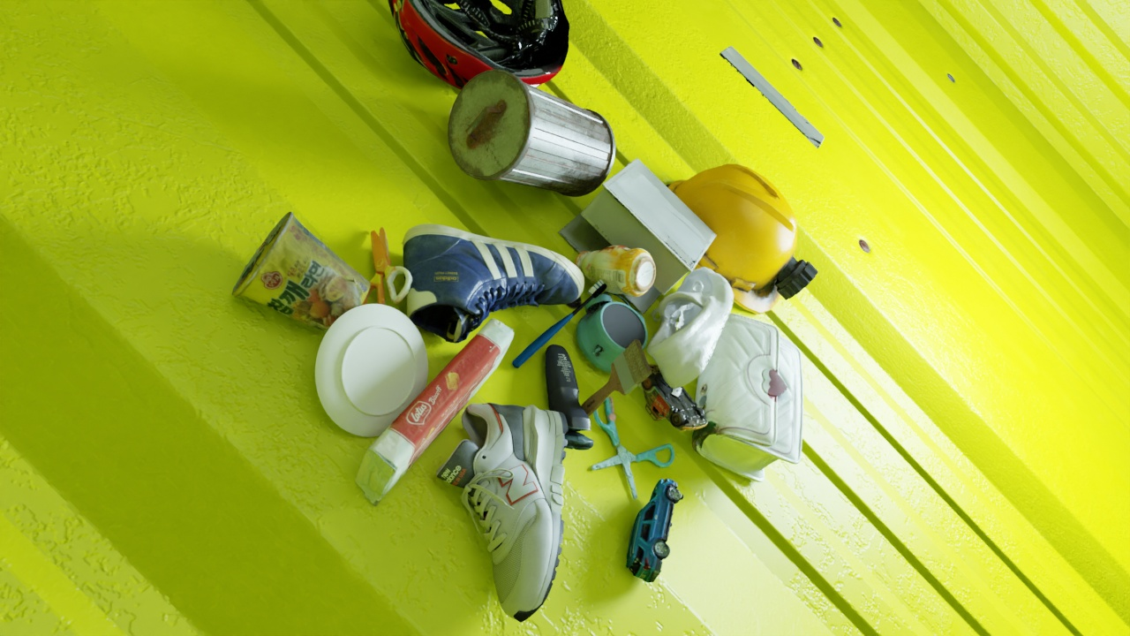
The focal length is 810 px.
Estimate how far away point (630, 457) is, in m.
0.990
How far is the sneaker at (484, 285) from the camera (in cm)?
93.7
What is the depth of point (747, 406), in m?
1.041
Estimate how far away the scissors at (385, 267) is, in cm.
90.4
